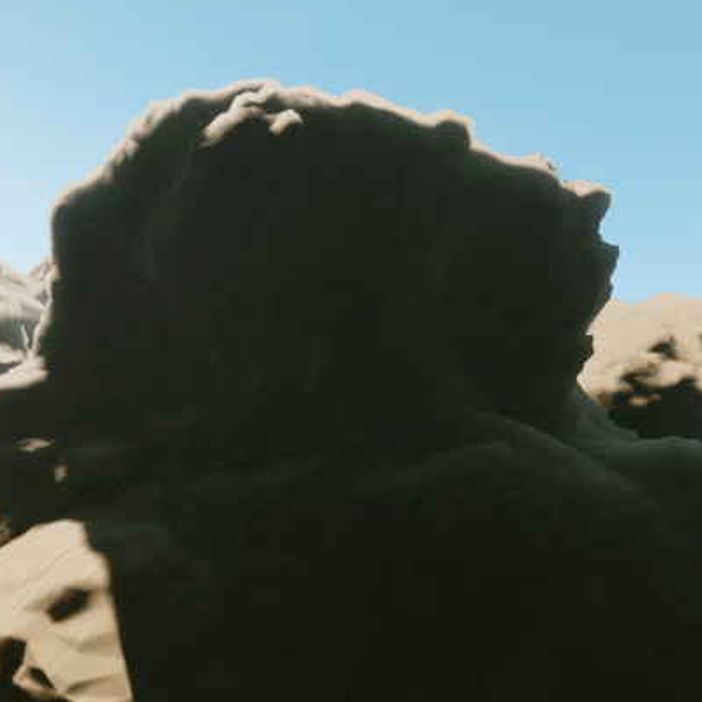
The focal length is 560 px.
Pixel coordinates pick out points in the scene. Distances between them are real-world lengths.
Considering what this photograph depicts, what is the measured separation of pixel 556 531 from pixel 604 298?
24041 mm

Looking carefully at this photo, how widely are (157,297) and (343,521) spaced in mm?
15961

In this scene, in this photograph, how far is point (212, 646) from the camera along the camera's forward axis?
2186 cm

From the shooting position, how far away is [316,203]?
29.3 metres

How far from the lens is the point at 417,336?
33.6 metres

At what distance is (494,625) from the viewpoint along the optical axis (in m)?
24.4

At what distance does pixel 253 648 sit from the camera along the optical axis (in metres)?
22.4

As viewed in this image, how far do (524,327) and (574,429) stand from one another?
8.65m

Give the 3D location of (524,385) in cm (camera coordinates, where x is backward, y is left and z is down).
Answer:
(-3602, -1131, 221)

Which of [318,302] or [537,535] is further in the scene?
[318,302]

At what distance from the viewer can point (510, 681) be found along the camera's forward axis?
21418mm

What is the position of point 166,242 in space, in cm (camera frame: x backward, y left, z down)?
(-2999, 951, -564)

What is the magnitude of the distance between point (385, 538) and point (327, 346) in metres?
10.6

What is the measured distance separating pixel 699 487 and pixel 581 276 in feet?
53.6

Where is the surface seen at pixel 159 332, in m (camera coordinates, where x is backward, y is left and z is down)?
(-32.57, 10.76, -1.05)

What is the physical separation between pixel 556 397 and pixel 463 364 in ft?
25.1

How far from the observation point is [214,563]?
966 inches

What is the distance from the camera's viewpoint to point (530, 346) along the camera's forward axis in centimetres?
3538

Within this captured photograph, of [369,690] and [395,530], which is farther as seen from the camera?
[395,530]

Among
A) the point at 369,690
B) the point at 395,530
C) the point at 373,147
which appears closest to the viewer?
the point at 369,690

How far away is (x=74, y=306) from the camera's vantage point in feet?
103

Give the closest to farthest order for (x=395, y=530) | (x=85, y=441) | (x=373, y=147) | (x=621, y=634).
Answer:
(x=621, y=634) → (x=395, y=530) → (x=85, y=441) → (x=373, y=147)

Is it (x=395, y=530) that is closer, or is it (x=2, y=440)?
(x=395, y=530)
